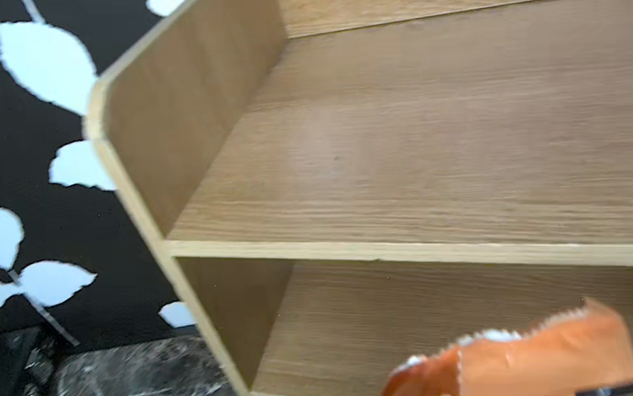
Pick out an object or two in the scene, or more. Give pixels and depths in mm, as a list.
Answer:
- light-brown wooden shelf (539,124): 254 mm

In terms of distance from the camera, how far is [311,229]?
0.759 feet

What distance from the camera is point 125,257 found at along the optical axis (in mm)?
586

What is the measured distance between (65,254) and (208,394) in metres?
0.252

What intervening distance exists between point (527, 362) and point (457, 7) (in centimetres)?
31.4

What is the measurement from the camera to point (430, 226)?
8.46 inches

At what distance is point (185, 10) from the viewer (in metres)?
0.279

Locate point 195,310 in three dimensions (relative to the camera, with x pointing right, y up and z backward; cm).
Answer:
(-7.7, -6.7, -28.2)

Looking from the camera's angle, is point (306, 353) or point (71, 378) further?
point (71, 378)

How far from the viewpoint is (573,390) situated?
0.339 feet

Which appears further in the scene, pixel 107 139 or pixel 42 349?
pixel 42 349

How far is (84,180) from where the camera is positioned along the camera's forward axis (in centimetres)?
52.1

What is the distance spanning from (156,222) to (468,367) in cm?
19.1

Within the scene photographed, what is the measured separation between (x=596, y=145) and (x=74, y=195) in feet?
1.699

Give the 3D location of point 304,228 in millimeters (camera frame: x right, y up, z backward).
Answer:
(-7, -16, -233)

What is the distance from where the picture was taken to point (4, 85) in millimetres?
458

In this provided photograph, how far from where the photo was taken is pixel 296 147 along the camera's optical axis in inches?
11.44

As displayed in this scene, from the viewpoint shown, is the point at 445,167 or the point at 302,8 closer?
the point at 445,167
